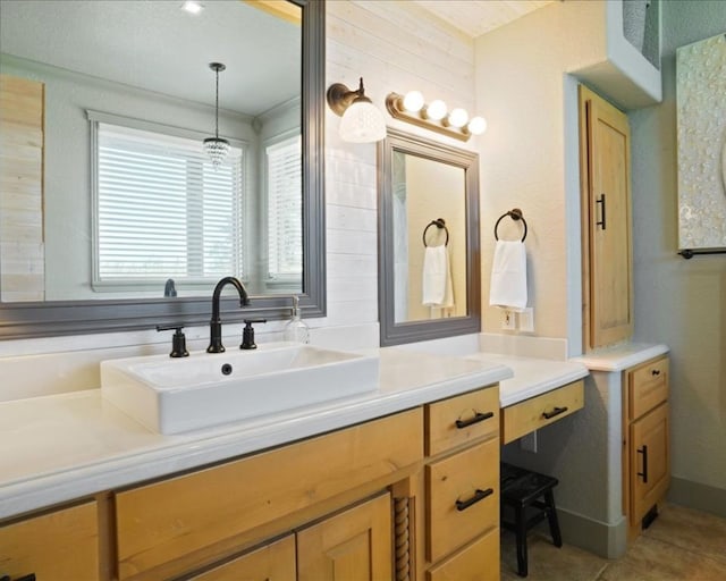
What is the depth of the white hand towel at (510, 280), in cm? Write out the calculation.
Edges: (510, 240), (508, 308)
Physical size ≈ 30.4 cm
Apparent size = √((510 - 508)² + (308 - 240)²) = 68 px
Focal length ≈ 470 px
Depth = focal length × physical size / apparent size = 470 × 30.4 / 68 = 210.1 cm
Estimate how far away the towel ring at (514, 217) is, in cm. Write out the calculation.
Edges: (521, 209), (521, 241)
Physical size ≈ 14.6 cm
Apparent size = 241 - 209 = 32 px
Depth = focal length × physical size / apparent size = 470 × 14.6 / 32 = 214.4 cm
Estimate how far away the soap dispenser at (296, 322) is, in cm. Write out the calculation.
Edges: (298, 295), (290, 341)
Physical size ≈ 15.3 cm
Apparent size = √((298 - 290)² + (341 - 295)²) = 47 px
Depth = focal length × physical size / apparent size = 470 × 15.3 / 47 = 153.0 cm
